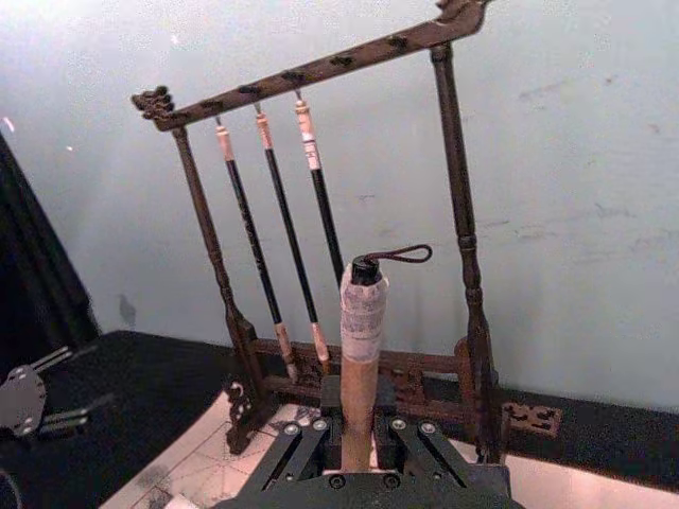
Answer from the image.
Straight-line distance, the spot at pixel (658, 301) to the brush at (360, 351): 33.5 cm.
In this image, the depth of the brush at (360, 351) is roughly 12.6 cm.
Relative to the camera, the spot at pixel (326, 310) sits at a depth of 54.8 cm.
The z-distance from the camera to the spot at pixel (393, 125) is 40.4 cm.
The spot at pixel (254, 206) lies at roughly 54.7 cm from the camera.
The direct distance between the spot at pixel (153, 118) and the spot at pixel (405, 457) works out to 38.0 cm.
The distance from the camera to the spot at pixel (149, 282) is 76.7 cm.
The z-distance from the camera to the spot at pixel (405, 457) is 12.8 cm.
